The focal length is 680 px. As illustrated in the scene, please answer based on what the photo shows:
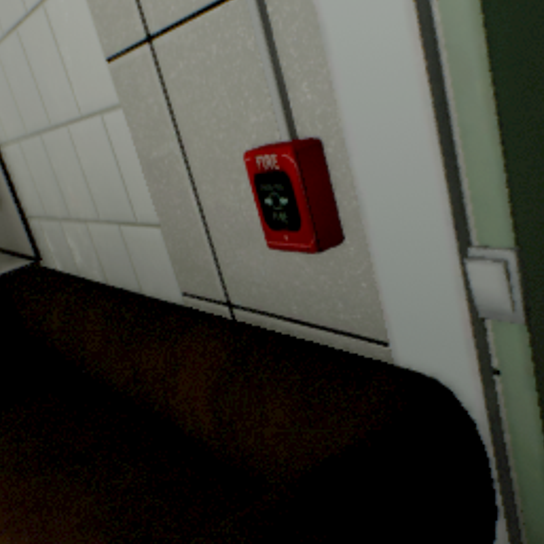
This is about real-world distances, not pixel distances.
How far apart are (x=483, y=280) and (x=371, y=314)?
0.23 meters

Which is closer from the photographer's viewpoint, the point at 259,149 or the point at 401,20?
the point at 401,20

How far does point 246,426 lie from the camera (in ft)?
3.19

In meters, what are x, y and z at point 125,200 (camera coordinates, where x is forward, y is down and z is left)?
(1.55, -0.16, 0.33)

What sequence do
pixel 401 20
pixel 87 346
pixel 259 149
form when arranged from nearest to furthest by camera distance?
pixel 401 20
pixel 259 149
pixel 87 346

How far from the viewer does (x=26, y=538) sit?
1.44 metres

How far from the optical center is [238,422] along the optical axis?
99 centimetres

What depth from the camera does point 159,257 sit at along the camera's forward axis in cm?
151

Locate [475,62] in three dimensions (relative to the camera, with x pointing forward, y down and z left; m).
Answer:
(0.66, -0.20, -0.19)

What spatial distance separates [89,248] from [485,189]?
4.68 feet

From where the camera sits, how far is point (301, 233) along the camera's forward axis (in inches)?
35.9

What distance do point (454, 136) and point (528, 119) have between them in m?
0.07

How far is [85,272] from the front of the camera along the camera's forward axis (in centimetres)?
205

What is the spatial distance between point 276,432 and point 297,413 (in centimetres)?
5

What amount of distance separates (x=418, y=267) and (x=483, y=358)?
0.42 ft

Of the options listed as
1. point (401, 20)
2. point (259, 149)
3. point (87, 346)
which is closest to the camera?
point (401, 20)

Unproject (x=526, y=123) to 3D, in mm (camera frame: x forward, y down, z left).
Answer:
(682, -145, -253)

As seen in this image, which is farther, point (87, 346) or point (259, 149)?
point (87, 346)

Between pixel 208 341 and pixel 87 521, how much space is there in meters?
0.60

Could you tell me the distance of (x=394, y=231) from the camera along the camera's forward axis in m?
0.80

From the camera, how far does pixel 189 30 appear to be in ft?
3.49

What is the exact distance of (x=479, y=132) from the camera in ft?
2.23
